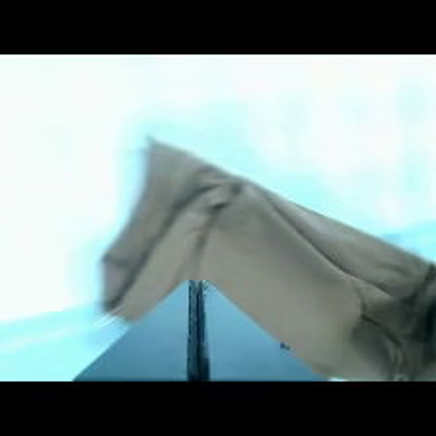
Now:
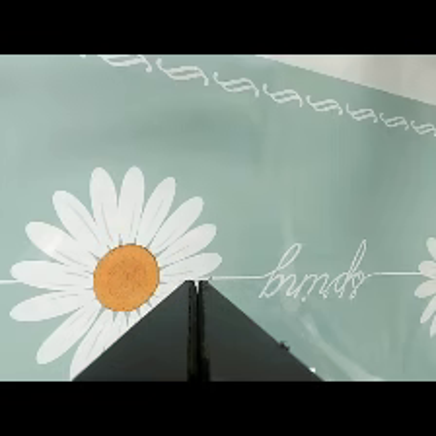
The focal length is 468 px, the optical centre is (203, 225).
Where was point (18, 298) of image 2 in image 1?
out of view
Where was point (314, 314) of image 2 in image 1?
out of view
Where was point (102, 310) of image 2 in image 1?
out of view
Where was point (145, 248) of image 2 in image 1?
out of view
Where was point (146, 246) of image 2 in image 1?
out of view
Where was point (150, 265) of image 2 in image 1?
out of view
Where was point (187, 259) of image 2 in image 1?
out of view
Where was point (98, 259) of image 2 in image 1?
out of view
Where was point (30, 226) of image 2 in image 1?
out of view
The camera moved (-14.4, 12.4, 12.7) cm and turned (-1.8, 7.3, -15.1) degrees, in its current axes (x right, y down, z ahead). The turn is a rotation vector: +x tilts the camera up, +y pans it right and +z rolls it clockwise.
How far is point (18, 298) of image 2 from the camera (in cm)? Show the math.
Same point in image 1: out of view, so can't triangulate
Depth ≈ 22.5 cm
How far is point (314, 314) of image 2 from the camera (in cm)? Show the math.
Same point in image 1: out of view, so can't triangulate
Depth ≈ 32.5 cm
